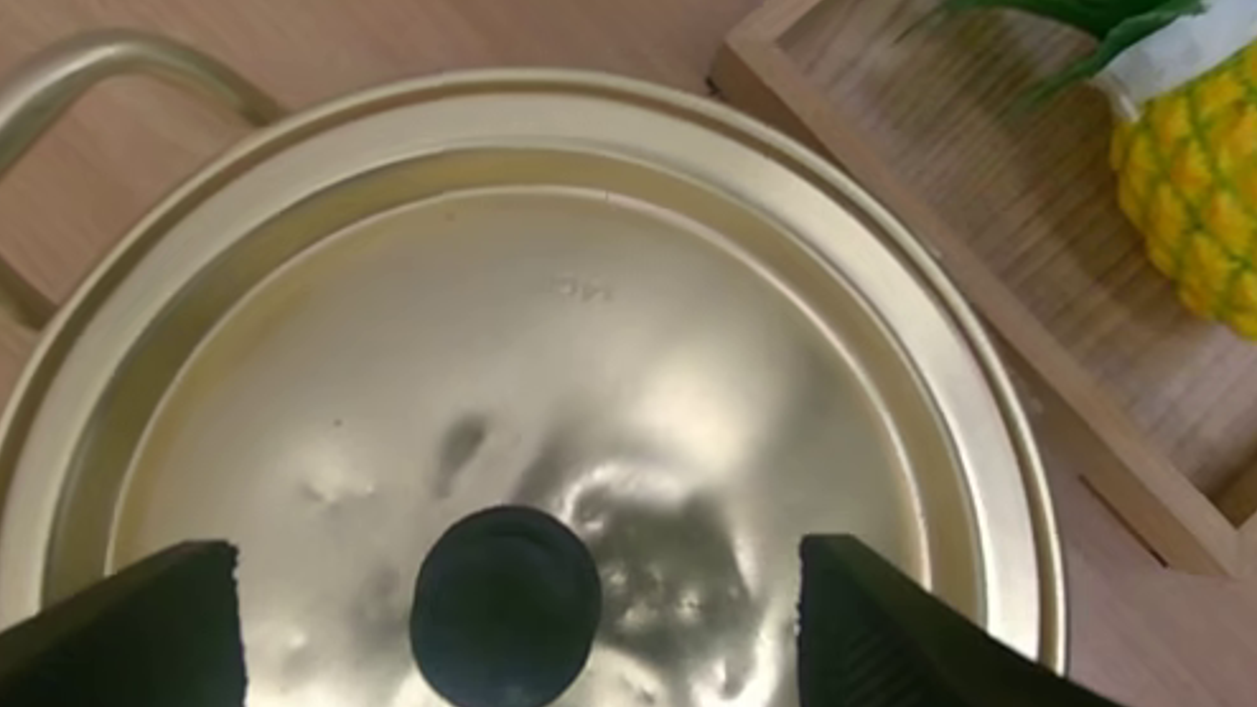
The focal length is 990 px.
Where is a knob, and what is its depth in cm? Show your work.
Location: (507, 609)
Opposite edges: (410, 612), (601, 612)
Apparent size = 601 − 410 = 191 px
Actual size ≈ 2.7 cm
Distance = focal length × actual size ÷ apparent size = 990 × 2.7 ÷ 191 = 14.0 cm
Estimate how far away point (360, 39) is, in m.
0.240
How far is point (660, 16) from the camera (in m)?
0.243
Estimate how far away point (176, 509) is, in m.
0.160
